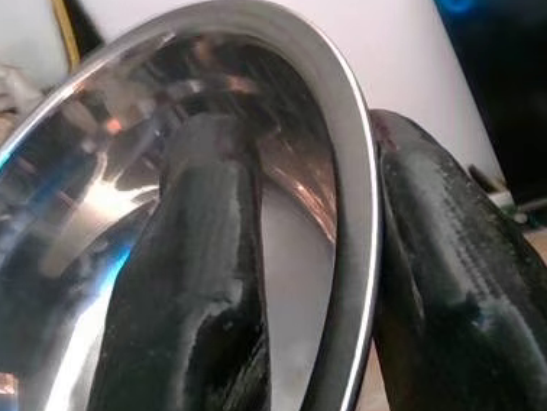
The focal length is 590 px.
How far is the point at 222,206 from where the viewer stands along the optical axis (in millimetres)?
69

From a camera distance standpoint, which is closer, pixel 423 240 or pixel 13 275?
pixel 423 240

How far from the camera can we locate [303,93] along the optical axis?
10.6cm

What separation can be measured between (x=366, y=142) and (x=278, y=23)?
0.145 feet

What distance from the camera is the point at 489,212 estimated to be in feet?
0.229

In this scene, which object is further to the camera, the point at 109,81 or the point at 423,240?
the point at 109,81

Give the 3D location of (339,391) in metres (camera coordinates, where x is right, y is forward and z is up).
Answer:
(0.007, 0.066, -0.020)

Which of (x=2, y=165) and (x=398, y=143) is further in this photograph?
(x=2, y=165)

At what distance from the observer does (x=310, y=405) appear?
6.7cm

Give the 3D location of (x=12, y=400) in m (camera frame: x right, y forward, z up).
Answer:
(-0.076, 0.170, -0.056)

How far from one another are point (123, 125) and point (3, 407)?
0.088 meters

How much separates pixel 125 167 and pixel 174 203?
116mm

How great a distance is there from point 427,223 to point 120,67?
12.0cm

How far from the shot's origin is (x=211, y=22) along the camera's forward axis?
0.431ft

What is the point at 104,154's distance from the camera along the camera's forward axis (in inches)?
7.08

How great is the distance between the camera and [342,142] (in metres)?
0.081

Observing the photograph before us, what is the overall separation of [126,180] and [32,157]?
29 mm

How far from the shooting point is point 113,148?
0.587 ft

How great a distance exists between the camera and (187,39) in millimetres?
142

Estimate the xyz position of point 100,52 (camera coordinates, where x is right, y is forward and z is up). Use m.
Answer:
(-0.050, 0.166, 0.044)
